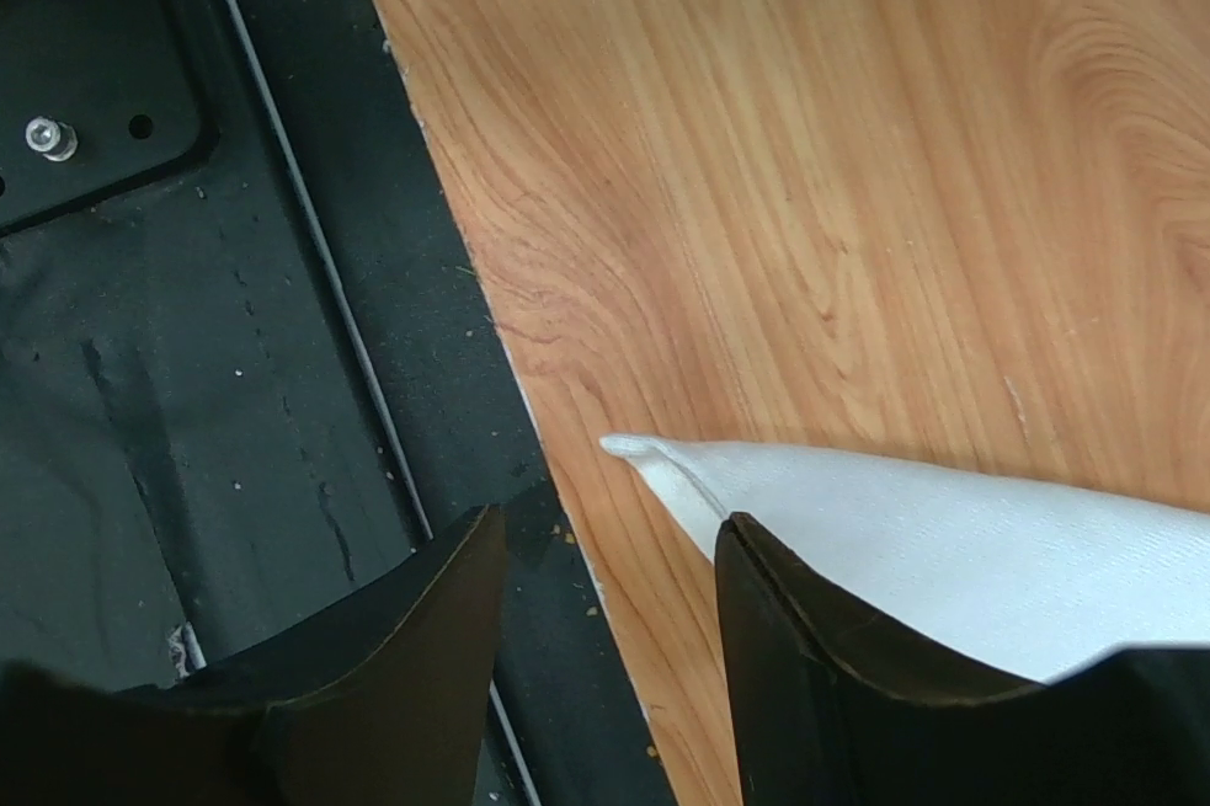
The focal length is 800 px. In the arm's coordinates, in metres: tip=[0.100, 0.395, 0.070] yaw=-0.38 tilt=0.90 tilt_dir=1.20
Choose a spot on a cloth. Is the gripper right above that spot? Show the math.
Cloth: at (1043, 574)
Going straight down, the gripper lands at: (610, 511)
Offset right in the picture ≈ 0.111 m
Offset up in the picture ≈ -0.017 m
Picture right, in the arm's axes = (cos(yaw), sin(yaw)) = (cos(-0.38), sin(-0.38)) = (0.929, -0.371)
Picture up, in the arm's axes = (-sin(yaw), cos(yaw)) = (0.371, 0.929)
Move = offset right × picture right + offset up × picture up = 0.111 × (0.929, -0.371) + (-0.017) × (0.371, 0.929) = (0.097, -0.057) m
New position = tip + move = (0.100, 0.395) + (0.097, -0.057) = (0.197, 0.338) m
Distance to move = √(0.097² + (-0.057)²) = 0.113 m
Lined up (within 0.02 m)? 0.113 ≥ 0.02, so no
